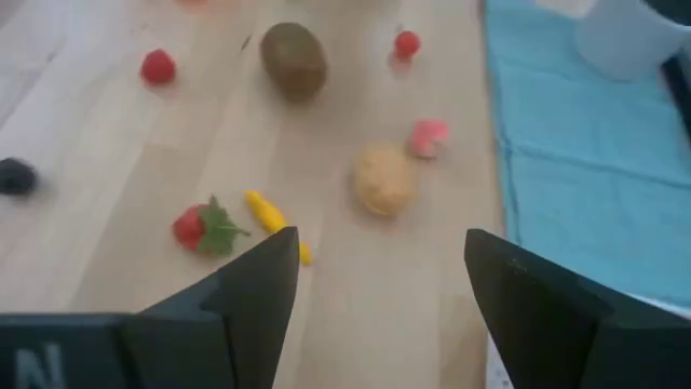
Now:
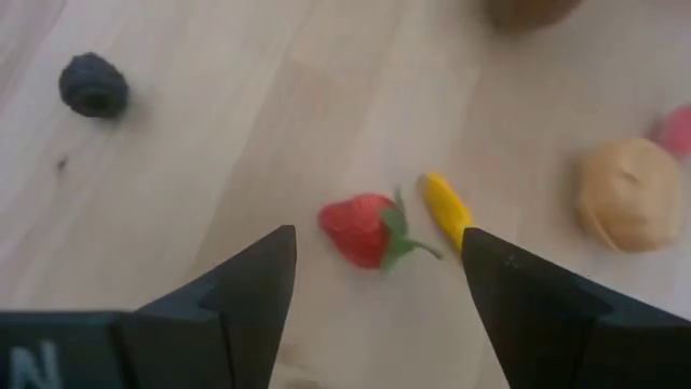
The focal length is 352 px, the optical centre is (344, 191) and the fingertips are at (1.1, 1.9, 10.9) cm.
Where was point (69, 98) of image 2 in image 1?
out of view
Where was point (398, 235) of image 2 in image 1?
[213, 224]
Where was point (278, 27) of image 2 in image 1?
[141, 125]
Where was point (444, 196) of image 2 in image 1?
[256, 201]
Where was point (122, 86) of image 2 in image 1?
[30, 173]
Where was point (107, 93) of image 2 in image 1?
[19, 177]
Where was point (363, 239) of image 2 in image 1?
[190, 231]
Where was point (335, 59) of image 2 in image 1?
[181, 137]
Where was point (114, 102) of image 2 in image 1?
[25, 183]
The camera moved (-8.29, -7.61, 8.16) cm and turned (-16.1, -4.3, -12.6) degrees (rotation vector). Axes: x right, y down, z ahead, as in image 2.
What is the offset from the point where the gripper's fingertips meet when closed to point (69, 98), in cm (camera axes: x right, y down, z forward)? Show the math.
Match in image 1: out of view, so can't triangulate
Depth by eye ≈ 13.6 cm
Right of the camera = (x - centre x) * depth / focal length = (69 - 344) * 13.6 / 352 = -10.6 cm
Down from the camera = (y - centre y) * depth / focal length = (98 - 191) * 13.6 / 352 = -3.6 cm
Offset = (right, down, depth) - fingertips = (-10.6, -3.6, 13.6) - (1.1, 1.9, 10.9) = (-11.7, -5.5, 2.7) cm
Between the fingers? no
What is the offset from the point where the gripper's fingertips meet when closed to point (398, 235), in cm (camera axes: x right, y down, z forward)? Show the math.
Match in image 1: (213, 224)
Lens distortion: small
With the camera's turn undone = (213, 224) rotated by (16.1, 4.3, 12.6) degrees = (246, 99)
Shift in x = 246 - 398 = -152 px
Pixels from centre = 246 - 344 = -98 px
Depth = (focal length * move right - pixels from centre * move ahead) / shift = (352 * (-8.29) - (-98) * 8.16) / (-152) = (-2918.08 - (-799.68)) / (-152) = -2118.4 / (-152) = 13.9 cm
Right of the camera = (x - centre x) * depth / focal length = (398 - 344) * 13.9 / 352 = 2.1 cm
Down from the camera = (y - centre y) * depth / focal length = (235 - 191) * 13.9 / 352 = 1.7 cm
Offset = (right, down, depth) - fingertips = (2.1, 1.7, 13.9) - (1.1, 1.9, 10.9) = (1.0, -0.2, 3.0) cm
Between the fingers? no
